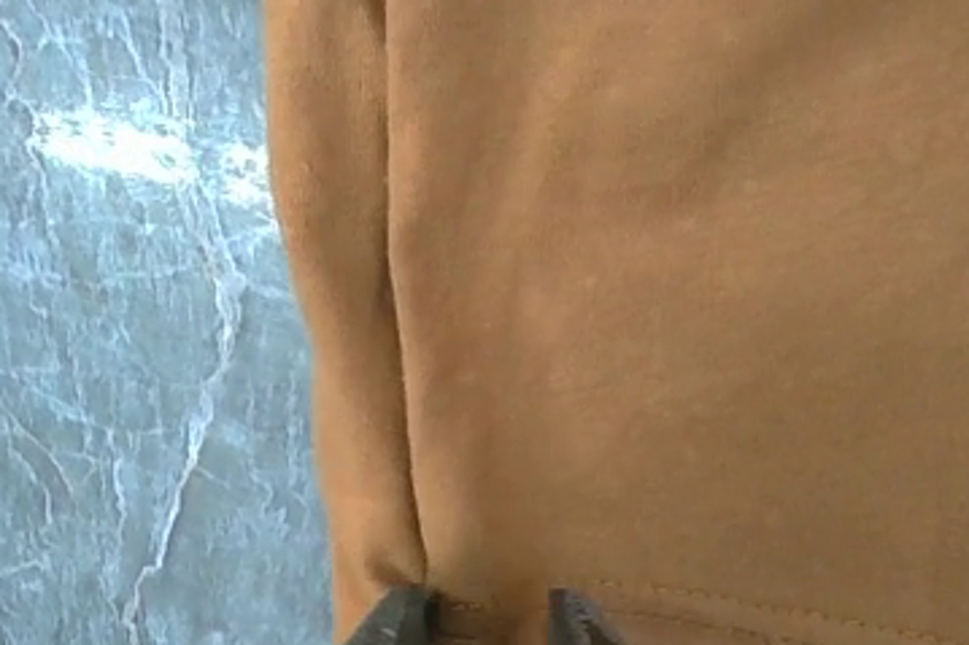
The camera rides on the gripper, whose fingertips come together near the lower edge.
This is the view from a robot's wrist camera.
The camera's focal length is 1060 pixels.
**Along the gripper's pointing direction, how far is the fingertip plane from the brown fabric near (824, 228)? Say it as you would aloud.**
three centimetres

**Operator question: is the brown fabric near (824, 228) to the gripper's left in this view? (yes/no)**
no

